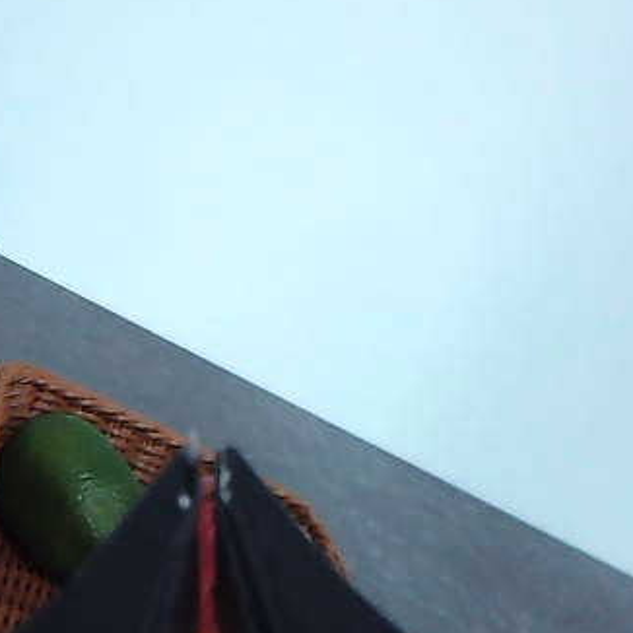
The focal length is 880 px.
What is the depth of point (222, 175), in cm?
73.6
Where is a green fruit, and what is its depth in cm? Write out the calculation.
Location: (66, 488)
Endpoints: (10, 535), (106, 439)
Apparent span = √((106 − 10)² + (535 − 439)²) = 136 px
True span ≈ 5.7 cm
Depth = focal length × true span / apparent span = 880 × 5.7 / 136 = 36.9 cm
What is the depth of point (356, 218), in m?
0.763
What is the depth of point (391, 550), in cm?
65.2
